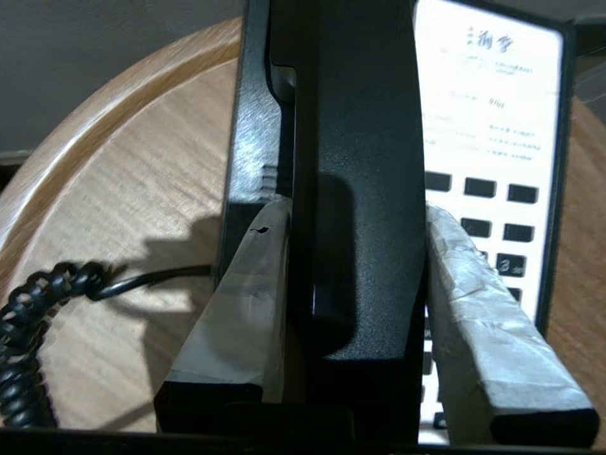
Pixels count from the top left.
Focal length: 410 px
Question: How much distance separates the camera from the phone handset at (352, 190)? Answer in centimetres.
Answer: 10.0 centimetres

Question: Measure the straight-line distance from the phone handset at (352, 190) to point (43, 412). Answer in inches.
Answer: 6.8 inches

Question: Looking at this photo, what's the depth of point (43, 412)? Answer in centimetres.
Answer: 18.0 centimetres

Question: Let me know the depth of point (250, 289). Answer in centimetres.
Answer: 8.0 centimetres

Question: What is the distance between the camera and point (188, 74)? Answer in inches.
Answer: 8.2 inches

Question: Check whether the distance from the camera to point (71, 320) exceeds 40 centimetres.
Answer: nope

